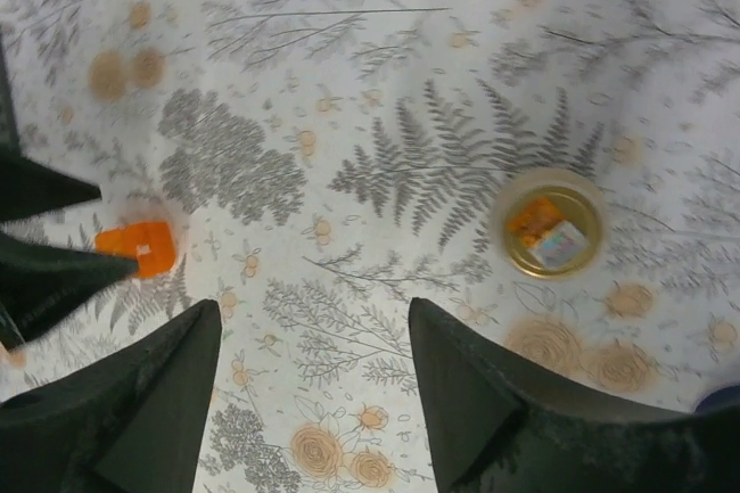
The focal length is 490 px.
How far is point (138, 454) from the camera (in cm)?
8.3
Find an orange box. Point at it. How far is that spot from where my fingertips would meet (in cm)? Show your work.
Where the fingertips would meet: pixel (313, 307), depth ≈ 14.9 cm
Orange box: pixel (142, 241), depth ≈ 36.5 cm
Ahead = object depth - fingertip depth = 36.5 - 14.9 = 21.6 cm
Right of the fingertips ≈ -12.8 cm
Down from the fingertips ≈ -2.2 cm
Straight-line distance = √(ahead² + right² + down²) = √(21.6² + (-12.8)² + (-2.2)²) = 25.2 cm
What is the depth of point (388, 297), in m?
0.320
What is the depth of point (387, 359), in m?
0.326
